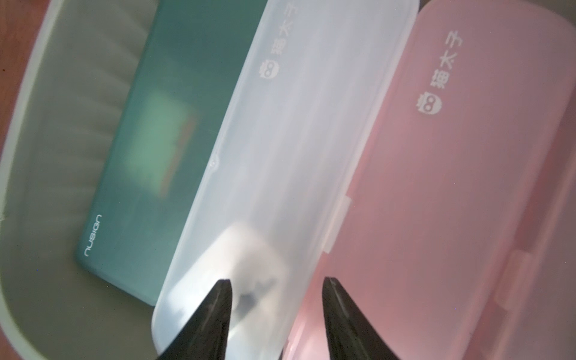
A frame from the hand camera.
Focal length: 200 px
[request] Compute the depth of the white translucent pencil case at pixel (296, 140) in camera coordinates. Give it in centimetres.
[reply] I'd estimate 11.4 cm.
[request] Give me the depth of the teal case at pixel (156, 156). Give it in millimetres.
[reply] Looks like 130 mm.
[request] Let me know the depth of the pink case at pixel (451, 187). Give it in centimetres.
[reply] Looks like 10.1 cm.
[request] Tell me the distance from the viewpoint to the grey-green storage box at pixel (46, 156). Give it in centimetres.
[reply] It's about 12.3 cm away.
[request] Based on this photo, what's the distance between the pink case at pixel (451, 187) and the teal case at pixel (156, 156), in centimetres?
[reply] I get 16.9 cm.
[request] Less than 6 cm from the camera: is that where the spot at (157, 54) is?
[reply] No.
